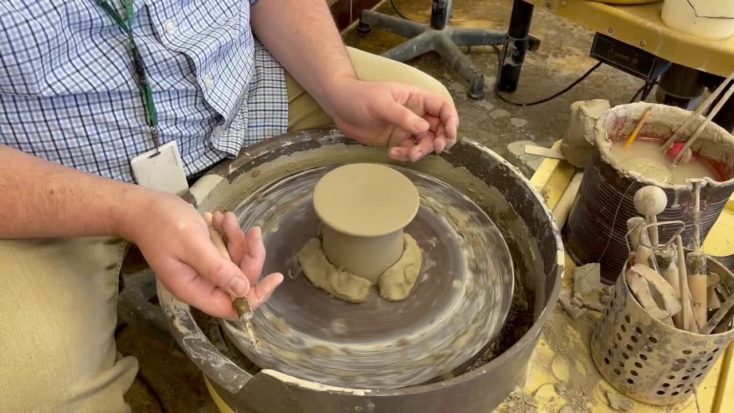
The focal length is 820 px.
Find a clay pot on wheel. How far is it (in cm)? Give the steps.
Pixel: (364, 216)
Opposite edges: (362, 276), (366, 163)
Size in pixels = sqrt((366 - 362)^2 + (276 - 163)^2) = 113 px
Real size ≈ 10.9 cm
Depth = focal length * real size / size in pixels = 820 * 10.9 / 113 = 79.1 cm
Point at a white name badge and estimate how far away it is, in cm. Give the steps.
Pixel: (161, 170)
Opposite edges: (133, 158), (188, 183)
Size in pixels = sqrt((188 - 133)^2 + (183 - 158)^2) = 60 px
Real size ≈ 6.2 cm
Depth = focal length * real size / size in pixels = 820 * 6.2 / 60 = 84.7 cm
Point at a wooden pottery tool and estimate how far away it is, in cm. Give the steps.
Pixel: (697, 260)
Opposite edges: (696, 179), (699, 324)
Size in pixels = sqrt((699 - 696)^2 + (324 - 179)^2) = 145 px
Real size ≈ 14.4 cm
Depth = focal length * real size / size in pixels = 820 * 14.4 / 145 = 81.4 cm
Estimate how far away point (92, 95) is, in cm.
77.4
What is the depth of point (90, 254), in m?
0.782
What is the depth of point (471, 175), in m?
0.934
